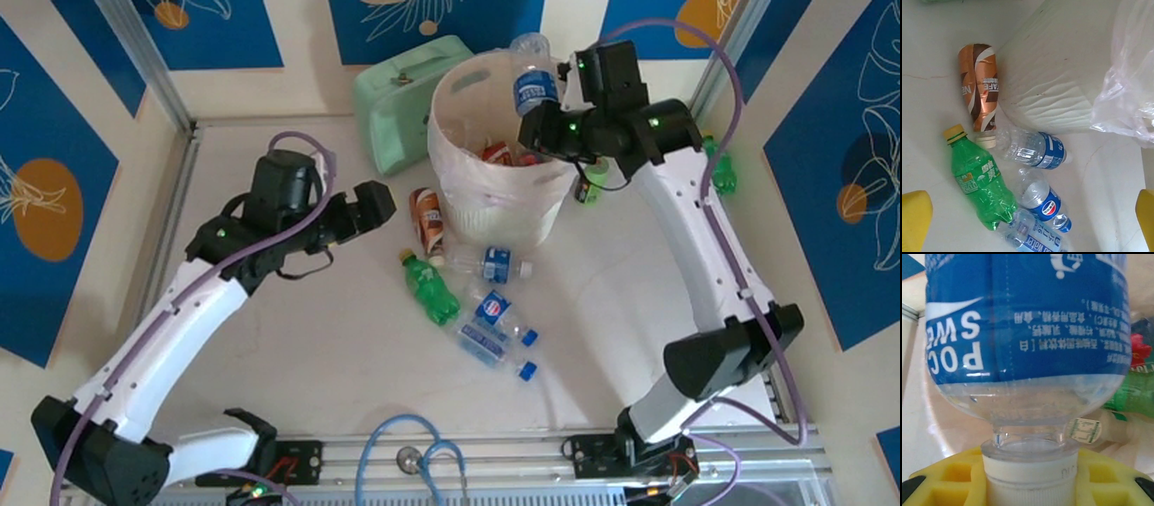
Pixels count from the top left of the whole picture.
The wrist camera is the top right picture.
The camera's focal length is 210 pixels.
My fingers vs the green bottle near (978,182): how far apart, left to right?
A) right: 7.3 cm
B) left: 7.3 cm
Answer:
B
lateral delta fingertips to the brown bottle near (981,93)
A) left: 7.7 cm
B) right: 7.7 cm
Answer:
A
Range to the green bottle near (978,182)?
A) 29.0 cm
B) 18.0 cm
Answer:
A
After going 50 cm forward, am I still short of the brown bottle near (981,93)?
A) Yes
B) No
Answer:
B
